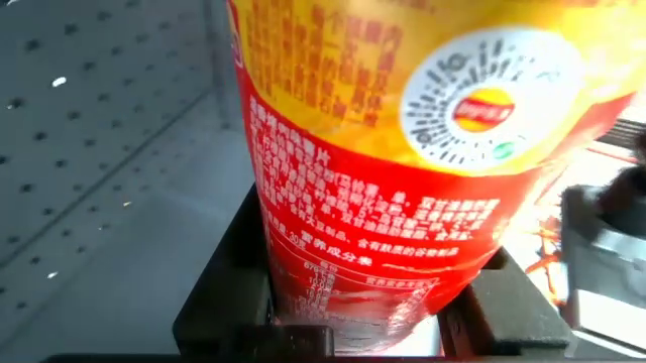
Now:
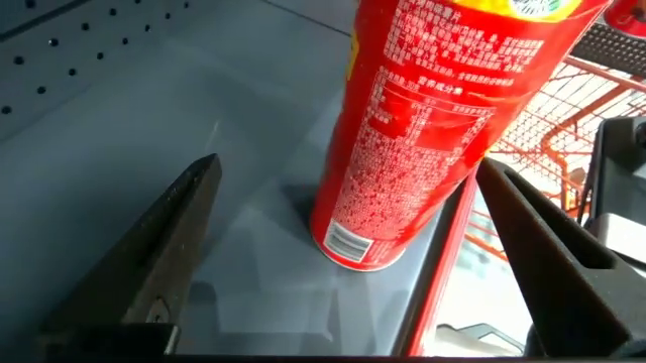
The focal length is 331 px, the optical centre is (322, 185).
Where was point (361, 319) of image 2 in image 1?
out of view
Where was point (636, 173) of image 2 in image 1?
[595, 244]
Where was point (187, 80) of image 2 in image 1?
[184, 235]
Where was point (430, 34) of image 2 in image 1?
moved
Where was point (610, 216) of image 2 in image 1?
[578, 291]
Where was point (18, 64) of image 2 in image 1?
[30, 262]
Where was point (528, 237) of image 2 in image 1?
on the gripper
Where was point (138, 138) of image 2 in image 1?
[146, 312]
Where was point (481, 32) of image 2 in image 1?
moved
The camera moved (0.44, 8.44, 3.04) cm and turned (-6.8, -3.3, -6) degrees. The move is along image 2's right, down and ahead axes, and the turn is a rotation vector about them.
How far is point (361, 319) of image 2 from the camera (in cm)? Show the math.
Match in image 1: out of view, so can't triangulate
Estimated depth ~ 18.9 cm
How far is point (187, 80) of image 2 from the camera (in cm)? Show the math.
Match in image 1: (184, 235)
Lens distortion: small
Corrected for the turn = (184, 235) rotated by (6.8, 3.3, 6) degrees = (205, 182)
Parallax in y = 182 - 80 = 102 px
Pixels from centre = 182 - 185 = -3 px
Depth = (focal length * move down - pixels from centre * move ahead) / parallax = (331 * 8.44 - (-3) * 3.04) / 102 = (2793.64 - (-9.12)) / 102 = 2802.76 / 102 = 27.5 cm
